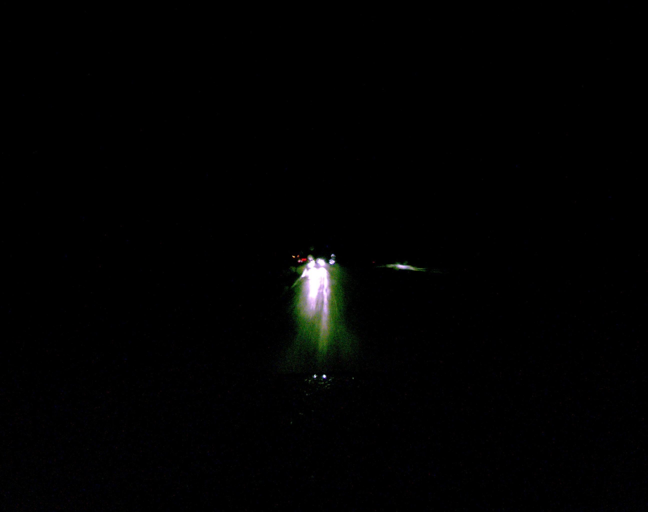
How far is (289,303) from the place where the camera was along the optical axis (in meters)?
8.27

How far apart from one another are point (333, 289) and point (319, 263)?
2552cm

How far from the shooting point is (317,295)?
988cm

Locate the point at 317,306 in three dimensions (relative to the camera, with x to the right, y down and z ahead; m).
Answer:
(-0.25, 1.62, 7.69)

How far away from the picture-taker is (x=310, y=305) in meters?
7.98

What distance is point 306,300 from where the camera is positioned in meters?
8.76

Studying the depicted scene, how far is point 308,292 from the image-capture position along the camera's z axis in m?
11.0

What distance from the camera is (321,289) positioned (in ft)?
37.7

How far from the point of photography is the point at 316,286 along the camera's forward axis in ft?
42.3

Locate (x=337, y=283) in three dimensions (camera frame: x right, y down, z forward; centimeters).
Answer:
(75, 151, 1383)

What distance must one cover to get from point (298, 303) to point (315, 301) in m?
0.68

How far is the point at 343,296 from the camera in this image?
960 cm

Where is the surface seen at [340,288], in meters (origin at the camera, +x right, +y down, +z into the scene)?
(0.76, 1.54, 11.65)

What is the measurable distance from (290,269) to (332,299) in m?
14.3

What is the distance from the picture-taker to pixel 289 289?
11.1m
